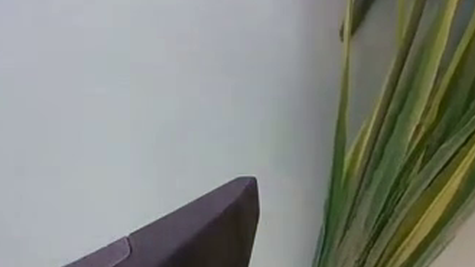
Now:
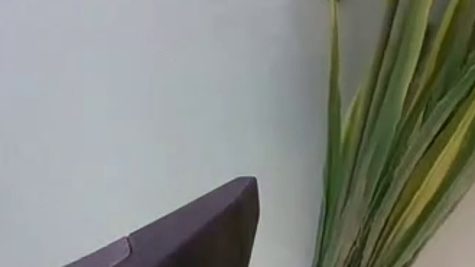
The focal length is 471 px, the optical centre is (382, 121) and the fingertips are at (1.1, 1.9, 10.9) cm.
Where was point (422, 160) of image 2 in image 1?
[422, 198]
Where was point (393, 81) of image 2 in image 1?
[400, 122]
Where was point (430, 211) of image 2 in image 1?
[425, 247]
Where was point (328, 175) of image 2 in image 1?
[329, 205]
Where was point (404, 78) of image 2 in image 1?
[412, 120]
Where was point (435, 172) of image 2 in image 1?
[432, 211]
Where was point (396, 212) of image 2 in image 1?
[391, 247]
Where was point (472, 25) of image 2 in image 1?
out of view
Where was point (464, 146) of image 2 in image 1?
[461, 187]
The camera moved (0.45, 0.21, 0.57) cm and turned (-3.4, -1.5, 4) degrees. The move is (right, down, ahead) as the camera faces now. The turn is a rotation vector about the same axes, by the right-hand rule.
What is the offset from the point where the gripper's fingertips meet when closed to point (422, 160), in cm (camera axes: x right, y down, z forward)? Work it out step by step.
In image 1: (422, 198)
Lens distortion: small
With the camera's turn undone = (422, 198) rotated by (3.4, 1.5, -4) degrees = (438, 166)
Shift in x = 438 - 422 = 16 px
Pixels from centre = 438 - 382 = 56 px
Depth = (focal length × move right - pixels from centre × move ahead) / shift = (471 × 0.45 - 56 × 0.57) / 16 = (211.95 - 31.92) / 16 = 180.03 / 16 = 11.3 cm
Right of the camera = (x - centre x) × depth / focal length = (422 - 382) × 11.3 / 471 = 1.0 cm
Down from the camera = (y - centre y) × depth / focal length = (160 - 121) × 11.3 / 471 = 0.9 cm
Offset = (right, down, depth) - fingertips = (1.0, 0.9, 11.3) - (1.1, 1.9, 10.9) = (-0.1, -1.0, 0.4) cm
Between the fingers? maybe
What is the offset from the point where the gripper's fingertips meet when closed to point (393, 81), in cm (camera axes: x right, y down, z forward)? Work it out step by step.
In image 1: (400, 122)
Lens distortion: small
With the camera's turn undone = (400, 122) rotated by (3.4, 1.5, -4) degrees = (411, 92)
Shift in x = 411 - 393 = 18 px
Pixels from centre = 411 - 382 = 29 px
Depth = (focal length × move right - pixels from centre × move ahead) / shift = (471 × 0.45 - 29 × 0.57) / 18 = (211.95 - 16.53) / 18 = 195.42 / 18 = 10.9 cm
Right of the camera = (x - centre x) × depth / focal length = (393 - 382) × 10.9 / 471 = 0.3 cm
Down from the camera = (y - centre y) × depth / focal length = (81 - 121) × 10.9 / 471 = -0.9 cm
Offset = (right, down, depth) - fingertips = (0.3, -0.9, 10.9) - (1.1, 1.9, 10.9) = (-0.8, -2.8, 0.0) cm
Between the fingers? no
